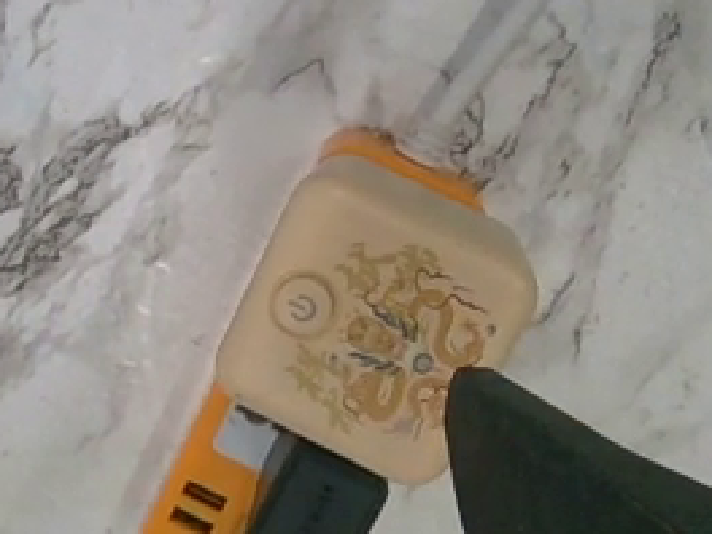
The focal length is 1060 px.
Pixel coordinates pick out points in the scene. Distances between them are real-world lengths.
The point at x=82, y=511 and the point at x=502, y=284 are 7 inches apart.
Straight-line distance, the point at x=82, y=111 to the point at x=84, y=365: 3 inches.
The point at x=271, y=141 appears at a camera distance of 12 inches.
The point at x=31, y=516 and the point at x=502, y=284 differ in depth, and the closer of them is the point at x=502, y=284.
